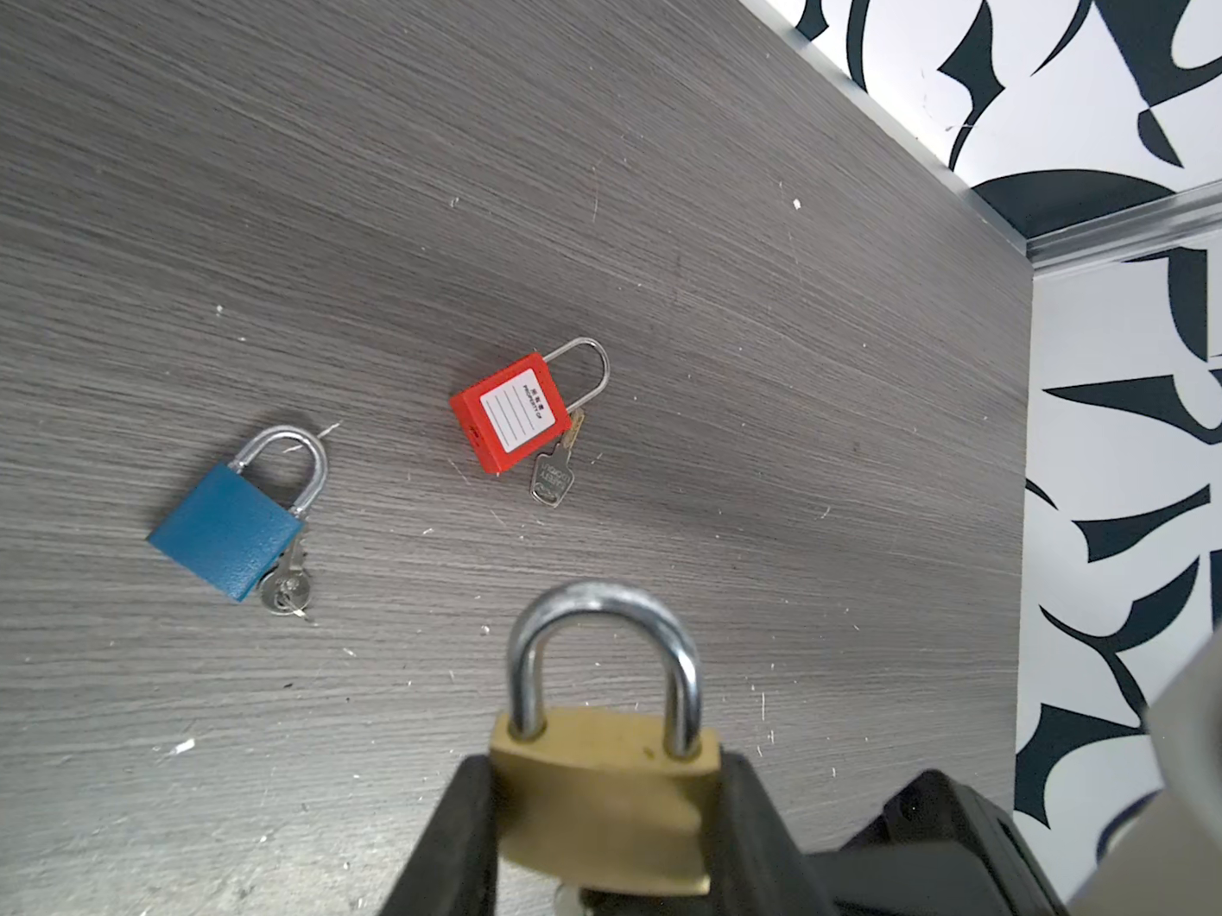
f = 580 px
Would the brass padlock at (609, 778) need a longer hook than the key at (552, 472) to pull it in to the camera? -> no
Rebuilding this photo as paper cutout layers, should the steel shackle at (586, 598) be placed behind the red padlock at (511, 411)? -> no
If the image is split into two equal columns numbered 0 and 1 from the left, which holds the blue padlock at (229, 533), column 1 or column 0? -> column 0
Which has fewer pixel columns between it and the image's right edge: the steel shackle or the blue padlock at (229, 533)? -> the steel shackle
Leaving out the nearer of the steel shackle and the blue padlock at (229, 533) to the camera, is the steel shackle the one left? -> no
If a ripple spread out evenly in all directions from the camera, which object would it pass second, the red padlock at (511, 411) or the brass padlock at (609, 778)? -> the red padlock
